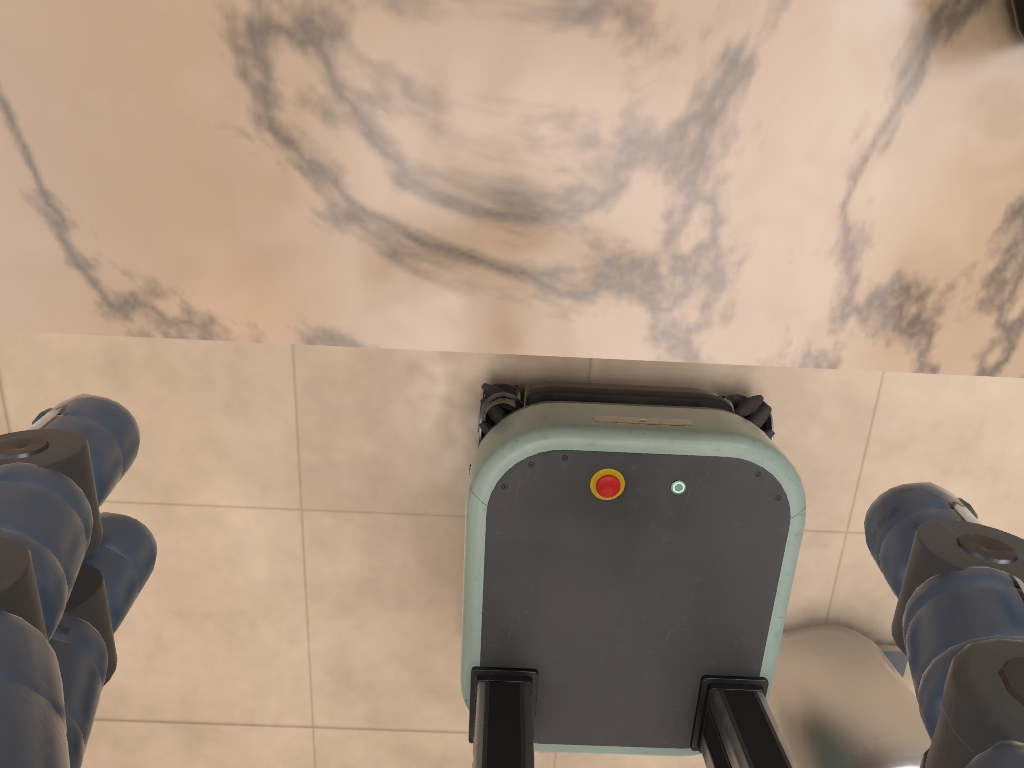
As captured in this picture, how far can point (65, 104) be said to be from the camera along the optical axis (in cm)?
23.4

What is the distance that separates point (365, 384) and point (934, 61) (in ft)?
3.332

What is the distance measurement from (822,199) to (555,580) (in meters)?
0.817

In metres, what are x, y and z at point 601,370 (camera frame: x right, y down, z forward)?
(0.152, -0.023, 1.155)

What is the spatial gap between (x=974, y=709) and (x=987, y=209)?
0.236 metres

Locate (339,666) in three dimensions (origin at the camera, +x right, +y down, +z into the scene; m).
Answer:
(-0.340, 0.557, 1.345)

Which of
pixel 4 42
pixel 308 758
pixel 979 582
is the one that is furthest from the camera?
pixel 308 758

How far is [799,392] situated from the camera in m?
1.169

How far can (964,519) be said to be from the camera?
0.112 m

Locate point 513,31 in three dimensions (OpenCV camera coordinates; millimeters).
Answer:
(1, -118, 228)

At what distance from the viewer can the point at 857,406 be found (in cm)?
117.8

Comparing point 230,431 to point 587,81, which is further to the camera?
point 230,431

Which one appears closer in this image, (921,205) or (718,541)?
(921,205)

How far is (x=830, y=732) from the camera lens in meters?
1.099

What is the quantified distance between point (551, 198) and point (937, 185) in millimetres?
138

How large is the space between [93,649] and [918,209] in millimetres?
274

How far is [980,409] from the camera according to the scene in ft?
3.874

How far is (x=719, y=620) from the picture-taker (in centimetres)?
100.5

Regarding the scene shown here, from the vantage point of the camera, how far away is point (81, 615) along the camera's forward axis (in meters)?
0.101

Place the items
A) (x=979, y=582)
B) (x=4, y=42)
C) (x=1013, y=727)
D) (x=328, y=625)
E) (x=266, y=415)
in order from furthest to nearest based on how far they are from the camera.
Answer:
1. (x=328, y=625)
2. (x=266, y=415)
3. (x=4, y=42)
4. (x=979, y=582)
5. (x=1013, y=727)

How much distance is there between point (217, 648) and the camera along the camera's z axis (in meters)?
1.330

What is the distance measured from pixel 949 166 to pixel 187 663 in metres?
1.494

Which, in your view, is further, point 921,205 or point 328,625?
point 328,625
